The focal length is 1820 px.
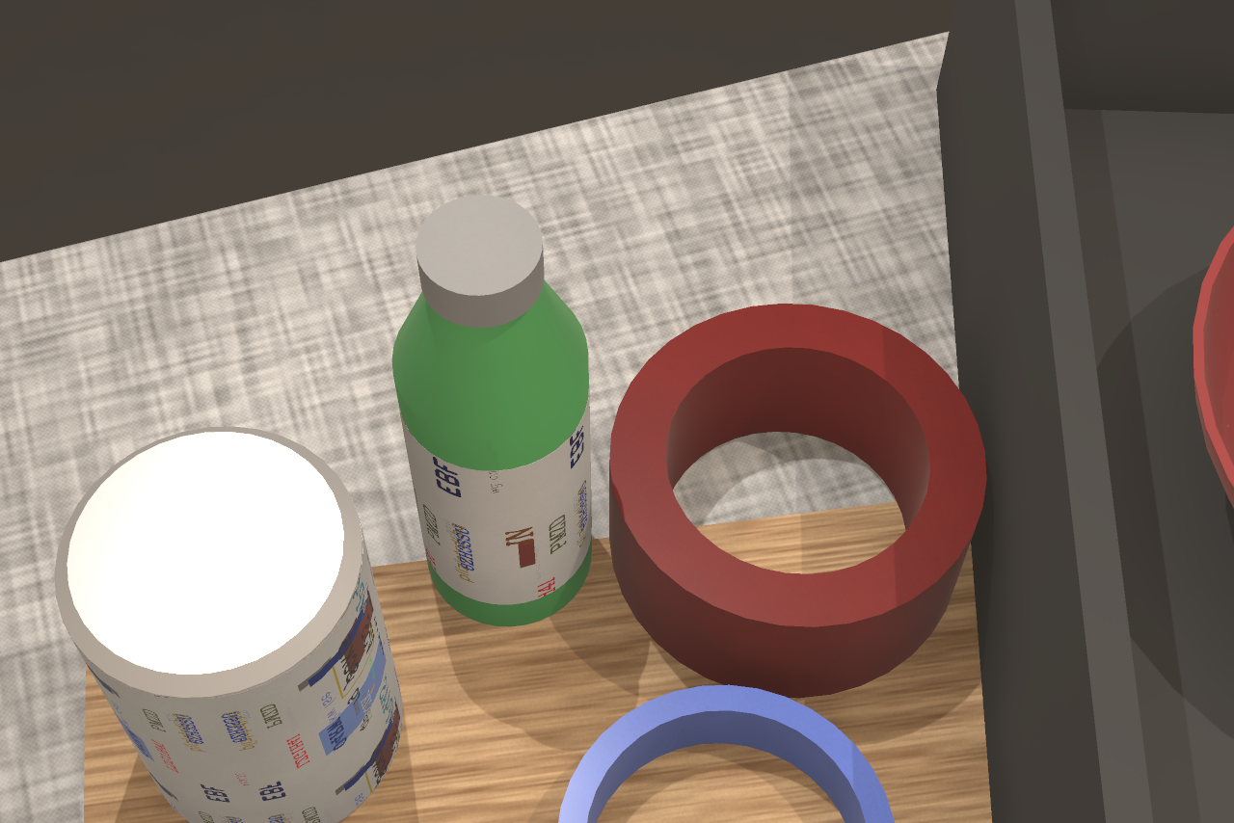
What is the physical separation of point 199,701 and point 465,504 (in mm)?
95

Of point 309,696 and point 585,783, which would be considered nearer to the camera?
point 309,696

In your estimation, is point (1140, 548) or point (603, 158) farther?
point (603, 158)

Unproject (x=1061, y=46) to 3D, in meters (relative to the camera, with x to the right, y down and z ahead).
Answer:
(0.154, -0.126, 0.629)

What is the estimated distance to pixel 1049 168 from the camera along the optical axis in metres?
0.489

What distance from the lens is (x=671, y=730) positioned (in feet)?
1.684

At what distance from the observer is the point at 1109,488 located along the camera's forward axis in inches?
17.17

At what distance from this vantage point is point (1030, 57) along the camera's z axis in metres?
0.510

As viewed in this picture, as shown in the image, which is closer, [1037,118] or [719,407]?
[1037,118]

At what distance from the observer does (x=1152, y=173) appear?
63.9 centimetres

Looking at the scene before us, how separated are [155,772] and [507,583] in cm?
11.0

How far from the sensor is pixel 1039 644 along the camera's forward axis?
18.19 inches

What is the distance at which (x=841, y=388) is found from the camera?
55.7 centimetres

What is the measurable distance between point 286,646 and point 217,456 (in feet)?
0.183

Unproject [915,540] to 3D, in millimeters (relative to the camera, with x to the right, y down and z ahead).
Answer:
(83, 36, 510)

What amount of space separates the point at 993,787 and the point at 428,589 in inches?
6.95

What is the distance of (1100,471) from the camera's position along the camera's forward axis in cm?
43.8
